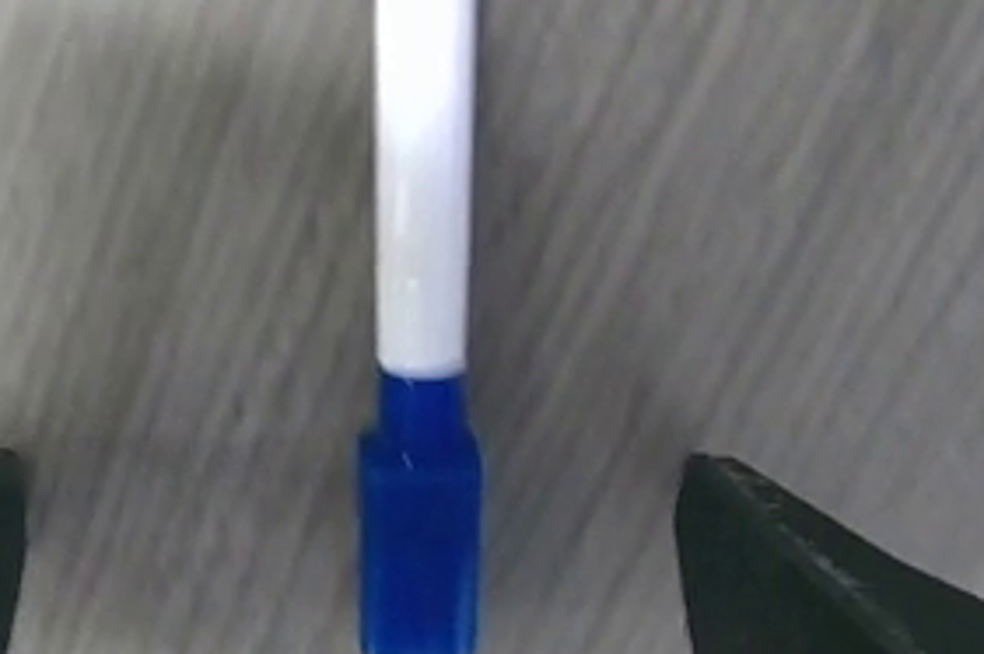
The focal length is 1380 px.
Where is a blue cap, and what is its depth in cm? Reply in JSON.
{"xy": [418, 459], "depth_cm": 14.1}
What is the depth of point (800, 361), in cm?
15.0
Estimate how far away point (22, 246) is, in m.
0.143
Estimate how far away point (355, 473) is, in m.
0.151
